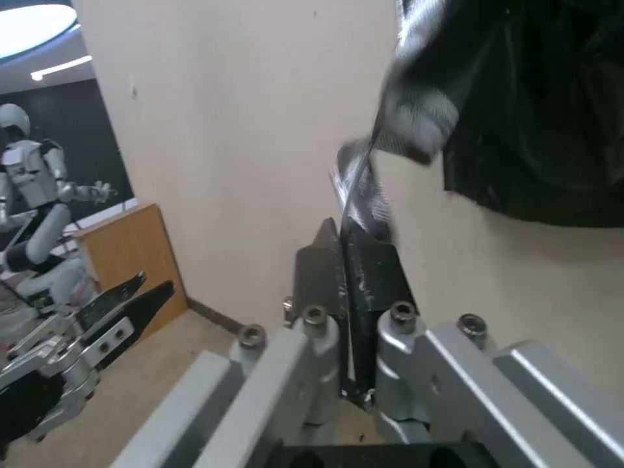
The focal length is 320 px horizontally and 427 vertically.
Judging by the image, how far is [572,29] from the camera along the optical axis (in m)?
0.260

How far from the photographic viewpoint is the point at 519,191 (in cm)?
33.3

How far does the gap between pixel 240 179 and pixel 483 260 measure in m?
0.610

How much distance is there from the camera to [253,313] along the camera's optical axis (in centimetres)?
103.6

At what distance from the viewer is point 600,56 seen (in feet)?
0.834

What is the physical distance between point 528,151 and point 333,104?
12.96 inches

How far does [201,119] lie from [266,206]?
0.982ft

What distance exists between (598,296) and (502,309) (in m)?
0.108

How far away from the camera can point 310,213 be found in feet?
2.267

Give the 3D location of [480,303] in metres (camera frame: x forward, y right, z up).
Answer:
(0.469, 0.252, -0.078)

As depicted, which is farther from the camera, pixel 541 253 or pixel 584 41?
pixel 541 253

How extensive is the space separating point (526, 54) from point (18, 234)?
2677 mm

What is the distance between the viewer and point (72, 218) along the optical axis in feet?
7.283

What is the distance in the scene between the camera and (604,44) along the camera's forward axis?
0.826 ft

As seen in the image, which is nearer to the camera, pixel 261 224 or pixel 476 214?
pixel 476 214

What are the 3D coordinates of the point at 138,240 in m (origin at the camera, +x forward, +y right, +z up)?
(1.343, -0.744, -0.019)

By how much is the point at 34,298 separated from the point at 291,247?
2044mm

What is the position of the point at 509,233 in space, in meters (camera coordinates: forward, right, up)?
(0.415, 0.261, 0.000)

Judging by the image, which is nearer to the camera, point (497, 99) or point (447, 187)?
point (497, 99)

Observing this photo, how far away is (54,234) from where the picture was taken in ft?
6.798

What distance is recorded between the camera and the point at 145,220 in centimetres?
135.8

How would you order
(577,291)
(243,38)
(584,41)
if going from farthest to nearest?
(243,38) → (577,291) → (584,41)

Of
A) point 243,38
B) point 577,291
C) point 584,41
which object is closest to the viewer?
point 584,41
